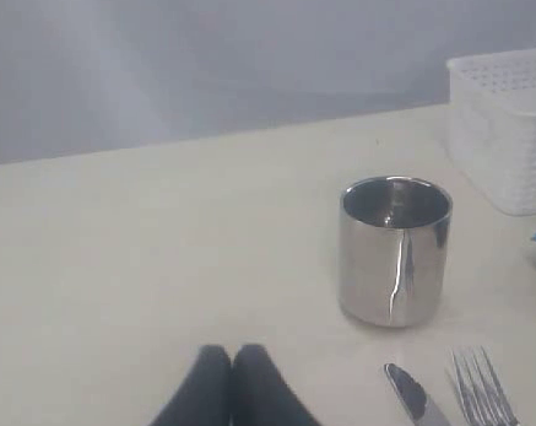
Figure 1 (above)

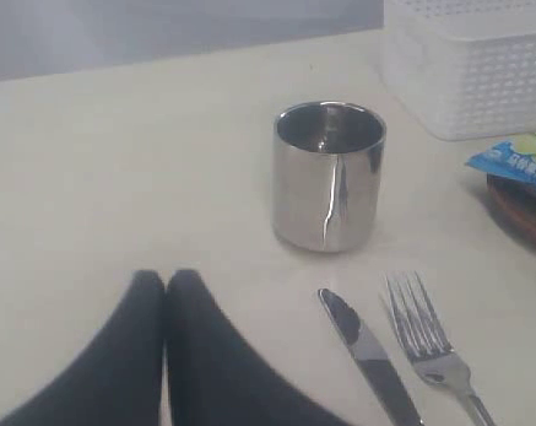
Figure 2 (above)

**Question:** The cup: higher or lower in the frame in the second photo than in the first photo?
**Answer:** Higher

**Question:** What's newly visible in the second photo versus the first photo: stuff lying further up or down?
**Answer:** Down

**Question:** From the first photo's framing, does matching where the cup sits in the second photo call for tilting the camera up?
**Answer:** No

